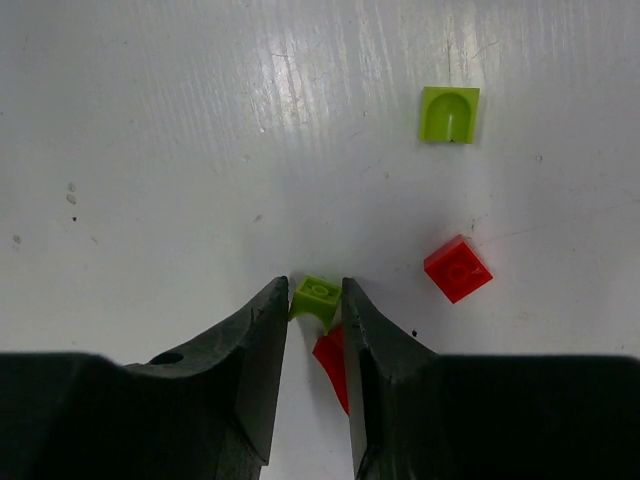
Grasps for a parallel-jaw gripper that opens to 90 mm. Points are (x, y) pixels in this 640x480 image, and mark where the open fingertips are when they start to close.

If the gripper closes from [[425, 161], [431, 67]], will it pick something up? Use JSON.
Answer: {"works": true}

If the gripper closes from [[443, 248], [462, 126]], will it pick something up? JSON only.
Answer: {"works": false, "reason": "finger_hits_object"}

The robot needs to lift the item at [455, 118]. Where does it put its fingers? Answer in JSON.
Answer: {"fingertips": [[384, 114], [512, 118]]}

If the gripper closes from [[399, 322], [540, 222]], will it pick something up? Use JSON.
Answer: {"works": true}

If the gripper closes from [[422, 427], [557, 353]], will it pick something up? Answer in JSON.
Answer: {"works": false, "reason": "misses"}

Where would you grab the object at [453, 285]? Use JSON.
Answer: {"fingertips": [[411, 296], [506, 234]]}

